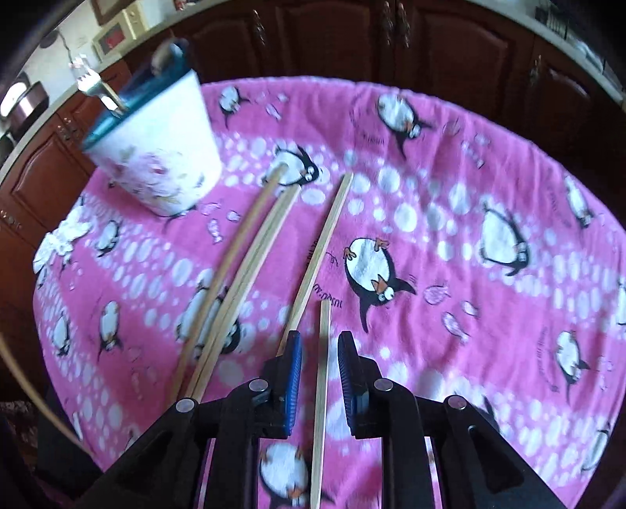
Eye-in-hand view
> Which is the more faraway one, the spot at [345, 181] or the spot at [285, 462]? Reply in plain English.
Of the pair the spot at [345, 181] and the spot at [285, 462], the one farther out is the spot at [345, 181].
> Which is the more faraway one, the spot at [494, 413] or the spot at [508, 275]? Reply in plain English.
Of the pair the spot at [494, 413] and the spot at [508, 275], the one farther out is the spot at [508, 275].
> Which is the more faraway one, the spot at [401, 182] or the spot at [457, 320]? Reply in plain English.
Of the pair the spot at [401, 182] and the spot at [457, 320], the one farther out is the spot at [401, 182].
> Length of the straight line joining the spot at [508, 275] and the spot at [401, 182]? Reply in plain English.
The distance separating the spot at [508, 275] and the spot at [401, 182] is roughly 113 mm.
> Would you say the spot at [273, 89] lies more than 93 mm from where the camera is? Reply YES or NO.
YES
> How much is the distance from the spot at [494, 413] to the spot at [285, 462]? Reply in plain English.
The vector from the spot at [494, 413] to the spot at [285, 462] has a length of 133 mm.
